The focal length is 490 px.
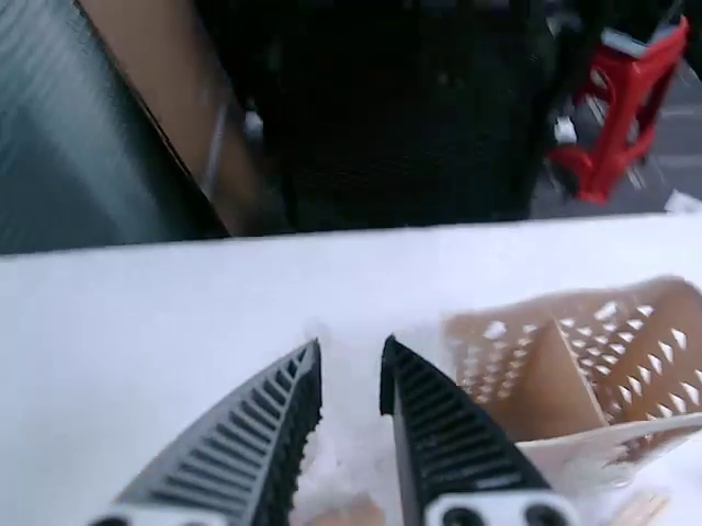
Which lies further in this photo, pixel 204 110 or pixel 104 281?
pixel 204 110

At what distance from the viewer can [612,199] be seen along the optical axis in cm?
141.8

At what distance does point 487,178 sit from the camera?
784 mm

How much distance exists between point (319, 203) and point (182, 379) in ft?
1.463

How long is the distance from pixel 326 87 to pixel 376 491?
500mm

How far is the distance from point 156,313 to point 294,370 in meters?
0.396

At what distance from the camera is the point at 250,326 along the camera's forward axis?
0.459m

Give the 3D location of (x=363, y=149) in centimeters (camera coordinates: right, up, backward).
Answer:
(1.9, 17.2, -74.0)

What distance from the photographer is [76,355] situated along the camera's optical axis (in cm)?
45.6

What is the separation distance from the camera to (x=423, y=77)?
64.2cm

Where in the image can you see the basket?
(581, 374)

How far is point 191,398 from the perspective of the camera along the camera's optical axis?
422 mm

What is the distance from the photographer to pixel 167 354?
44.8 cm

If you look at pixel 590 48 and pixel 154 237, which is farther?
pixel 154 237

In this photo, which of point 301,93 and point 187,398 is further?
point 301,93

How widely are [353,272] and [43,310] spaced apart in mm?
307

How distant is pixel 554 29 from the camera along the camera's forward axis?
0.583 m

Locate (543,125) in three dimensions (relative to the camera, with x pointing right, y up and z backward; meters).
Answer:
(0.270, 0.196, -0.697)
